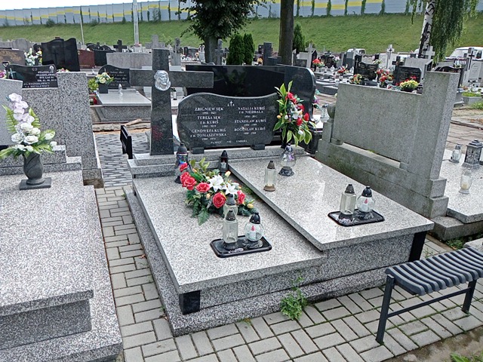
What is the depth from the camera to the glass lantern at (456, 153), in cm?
552.5
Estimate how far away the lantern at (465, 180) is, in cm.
435.7
